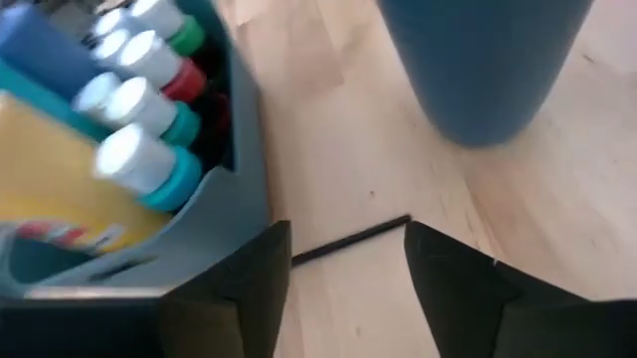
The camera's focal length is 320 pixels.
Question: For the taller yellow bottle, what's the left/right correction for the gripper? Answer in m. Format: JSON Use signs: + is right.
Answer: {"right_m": -0.119}

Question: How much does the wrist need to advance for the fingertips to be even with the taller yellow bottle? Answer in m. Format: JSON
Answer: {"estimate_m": 0.030}

